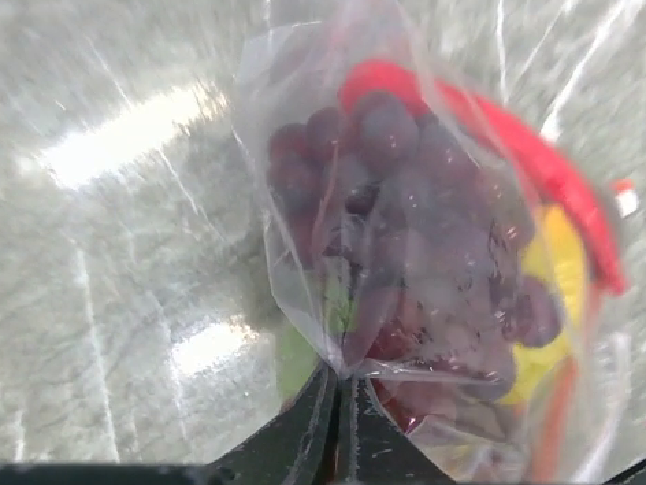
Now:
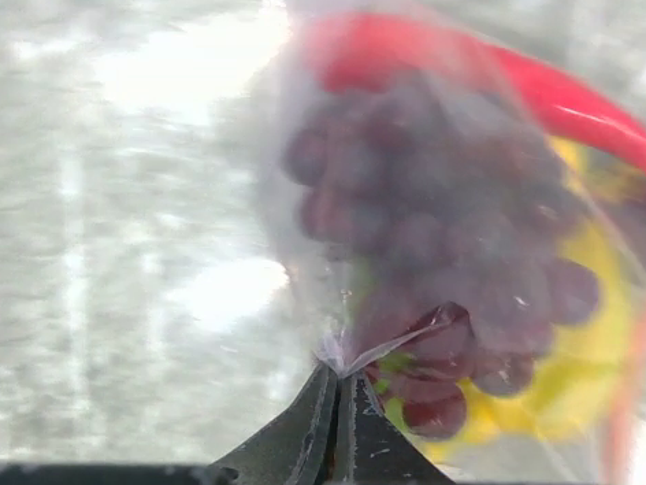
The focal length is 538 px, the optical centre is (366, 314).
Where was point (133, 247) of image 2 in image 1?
[142, 318]
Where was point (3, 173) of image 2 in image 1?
[19, 274]
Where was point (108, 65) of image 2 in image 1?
[103, 163]
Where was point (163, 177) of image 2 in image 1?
[164, 251]
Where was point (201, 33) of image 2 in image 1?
[181, 123]
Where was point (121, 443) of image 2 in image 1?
out of view
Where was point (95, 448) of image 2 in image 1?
out of view
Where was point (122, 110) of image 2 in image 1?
[120, 199]
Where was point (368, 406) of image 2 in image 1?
on the gripper
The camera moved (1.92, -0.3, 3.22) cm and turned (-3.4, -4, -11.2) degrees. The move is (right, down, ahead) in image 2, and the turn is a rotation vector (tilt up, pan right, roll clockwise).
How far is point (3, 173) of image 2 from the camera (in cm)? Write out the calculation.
Same point in image 1: (19, 274)
Lens distortion: small
Without the rotation = (19, 274) rotated by (3.4, 4, 11.2) degrees = (84, 183)
Parallax in x = 84 - 3 = 81 px
Pixels from centre = 84 - 366 = -282 px
Depth = (focal length * move right - pixels from centre * move ahead) / parallax = (538 * 1.92 - (-282) * 3.22) / 81 = (1032.96 - (-908.04)) / 81 = 1941 / 81 = 24.0 cm
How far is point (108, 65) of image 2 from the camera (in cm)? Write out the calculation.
Same point in image 1: (103, 163)
Lens distortion: small
Without the rotation = (103, 163) rotated by (3.4, 4, 11.2) degrees = (180, 88)
Parallax in x = 180 - 108 = 72 px
Pixels from centre = 180 - 366 = -186 px
Depth = (focal length * move right - pixels from centre * move ahead) / parallax = (538 * 1.92 - (-186) * 3.22) / 72 = (1032.96 - (-598.92)) / 72 = 1631.88 / 72 = 22.7 cm
